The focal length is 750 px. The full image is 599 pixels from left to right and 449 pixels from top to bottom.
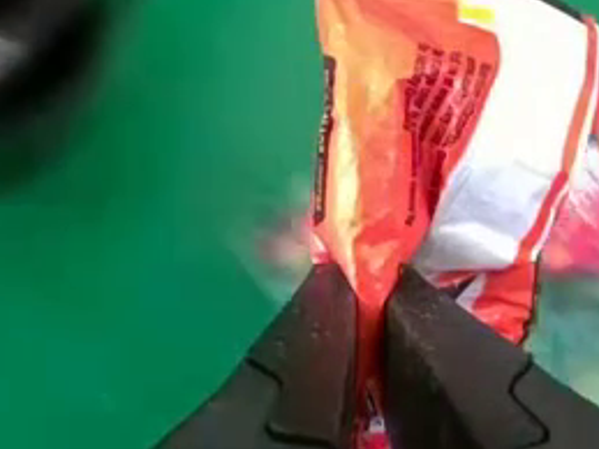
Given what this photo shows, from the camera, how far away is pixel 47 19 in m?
0.156

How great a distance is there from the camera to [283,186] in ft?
0.892

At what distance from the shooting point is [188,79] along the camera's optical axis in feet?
0.904

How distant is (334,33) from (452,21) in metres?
0.016

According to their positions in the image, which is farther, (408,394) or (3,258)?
(3,258)

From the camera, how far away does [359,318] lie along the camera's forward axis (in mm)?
90

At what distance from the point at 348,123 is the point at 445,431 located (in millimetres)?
40

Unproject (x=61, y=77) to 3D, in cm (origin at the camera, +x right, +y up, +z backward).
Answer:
(-5.6, 3.5, -17.4)

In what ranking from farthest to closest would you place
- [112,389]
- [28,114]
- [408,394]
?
1. [112,389]
2. [28,114]
3. [408,394]

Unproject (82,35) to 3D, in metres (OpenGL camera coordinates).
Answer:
(-0.051, 0.044, -0.171)

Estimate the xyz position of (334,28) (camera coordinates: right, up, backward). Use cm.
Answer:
(0.4, 2.5, -9.3)

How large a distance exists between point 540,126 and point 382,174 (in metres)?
0.022

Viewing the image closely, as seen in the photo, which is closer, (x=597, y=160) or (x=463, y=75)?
(x=463, y=75)

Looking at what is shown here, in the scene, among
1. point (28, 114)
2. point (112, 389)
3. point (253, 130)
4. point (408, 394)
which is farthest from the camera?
point (253, 130)

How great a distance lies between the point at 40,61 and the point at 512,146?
107 millimetres

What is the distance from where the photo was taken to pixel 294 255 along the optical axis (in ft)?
0.868

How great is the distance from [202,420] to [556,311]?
228 mm

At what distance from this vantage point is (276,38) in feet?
0.924

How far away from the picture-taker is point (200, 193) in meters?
0.269

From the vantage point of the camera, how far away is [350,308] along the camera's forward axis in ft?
0.297

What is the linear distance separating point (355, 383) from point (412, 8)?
47 mm

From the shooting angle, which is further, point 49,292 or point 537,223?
point 49,292

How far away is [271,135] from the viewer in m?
0.275
